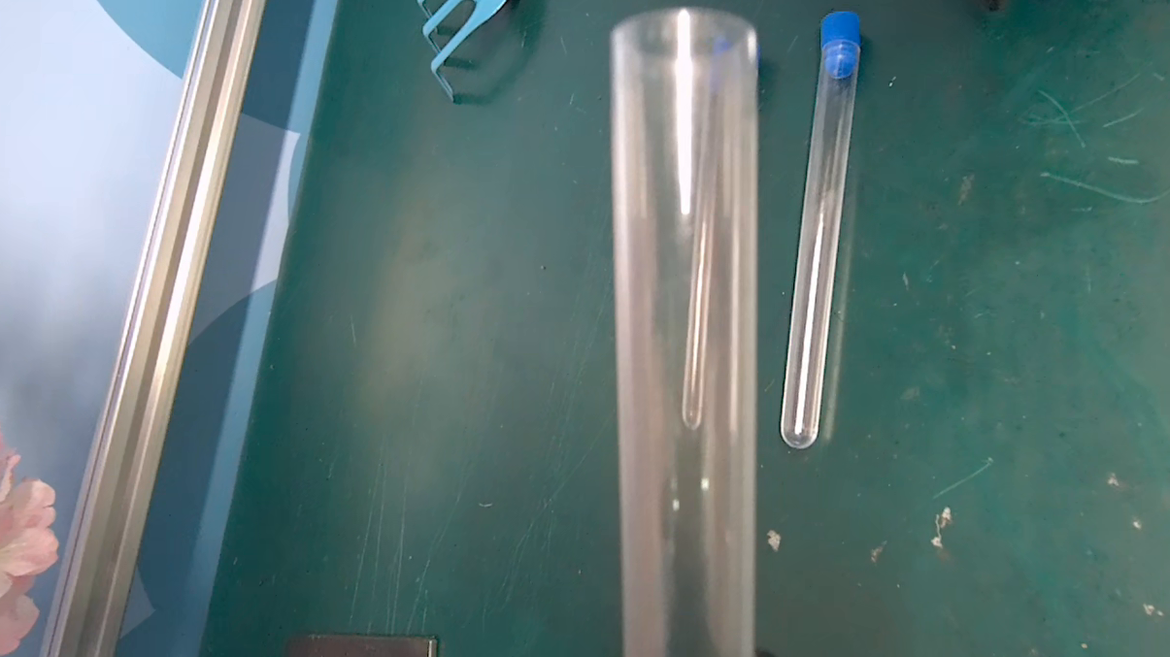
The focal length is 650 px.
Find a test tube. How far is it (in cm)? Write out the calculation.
Position in the image: (833, 113)
Edge pixels: (797, 448), (843, 11)
Size in pixels = sqrt((843 - 797)**2 + (448 - 11)**2) = 439 px
Real size ~ 15.8 cm
Depth = focal length * real size / size in pixels = 650 * 15.8 / 439 = 23.4 cm
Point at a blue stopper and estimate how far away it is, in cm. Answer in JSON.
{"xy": [840, 31], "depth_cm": 25.4}
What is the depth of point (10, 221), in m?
0.40
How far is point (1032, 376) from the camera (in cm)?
20.5
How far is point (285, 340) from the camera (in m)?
0.47
